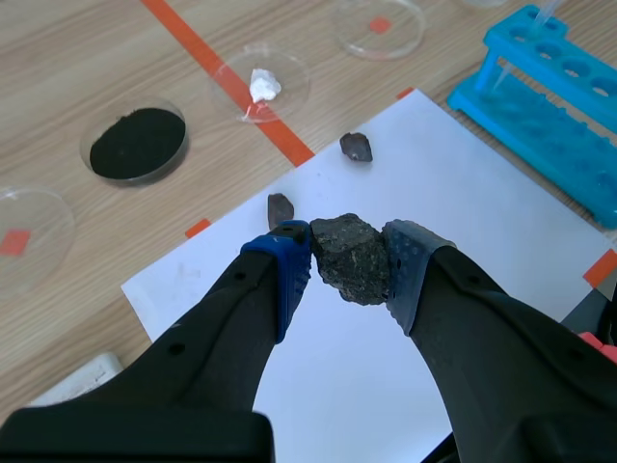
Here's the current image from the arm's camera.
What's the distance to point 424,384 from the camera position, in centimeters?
It's roughly 23.3 centimeters from the lens.
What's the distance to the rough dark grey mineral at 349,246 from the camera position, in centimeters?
It's roughly 13.0 centimeters from the lens.
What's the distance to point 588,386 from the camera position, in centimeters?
It's roughly 6.5 centimeters from the lens.
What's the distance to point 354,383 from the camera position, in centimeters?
It's roughly 23.4 centimeters from the lens.
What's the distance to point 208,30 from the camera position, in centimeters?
It's roughly 37.8 centimeters from the lens.
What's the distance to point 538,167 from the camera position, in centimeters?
It's roughly 28.8 centimeters from the lens.
